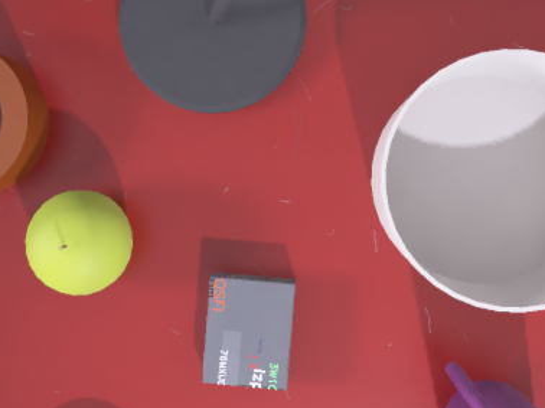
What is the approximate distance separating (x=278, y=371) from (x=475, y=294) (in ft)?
0.506

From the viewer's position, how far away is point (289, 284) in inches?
22.88

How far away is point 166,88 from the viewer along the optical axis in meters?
0.587

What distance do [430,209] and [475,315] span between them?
0.087 m

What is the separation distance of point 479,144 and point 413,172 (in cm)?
5.4

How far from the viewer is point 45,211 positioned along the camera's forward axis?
552mm

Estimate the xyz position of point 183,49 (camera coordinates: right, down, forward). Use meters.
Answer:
(-0.068, -0.118, 0.585)

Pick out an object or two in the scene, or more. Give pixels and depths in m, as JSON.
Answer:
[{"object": "box", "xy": [248, 330], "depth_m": 0.584}, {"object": "pot", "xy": [521, 173], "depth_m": 0.594}]

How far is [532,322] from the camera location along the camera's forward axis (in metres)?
0.602

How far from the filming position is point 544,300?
0.515 meters

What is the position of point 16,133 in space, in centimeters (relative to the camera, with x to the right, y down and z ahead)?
(-18.8, -5.2, 56.2)

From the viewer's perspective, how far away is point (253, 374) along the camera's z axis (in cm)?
58.5

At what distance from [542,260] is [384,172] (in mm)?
171

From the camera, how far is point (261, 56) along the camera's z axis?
1.914ft

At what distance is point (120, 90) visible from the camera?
1.989 feet
